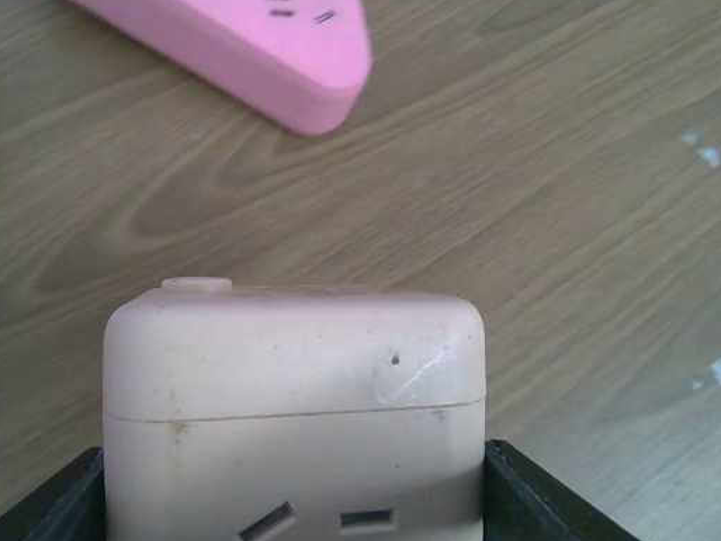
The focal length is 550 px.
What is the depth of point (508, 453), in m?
0.086
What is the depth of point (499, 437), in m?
0.183
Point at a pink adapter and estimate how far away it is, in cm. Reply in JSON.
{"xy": [263, 16], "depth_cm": 17.3}
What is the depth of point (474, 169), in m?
0.205
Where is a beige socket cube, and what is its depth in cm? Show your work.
Pixel: (294, 430)
Endpoints: (104, 446), (484, 446)
Size in pixels = 484 - 104 = 380 px
Real size ~ 5.5 cm
Depth = focal length * real size / size in pixels = 550 * 5.5 / 380 = 8.0 cm
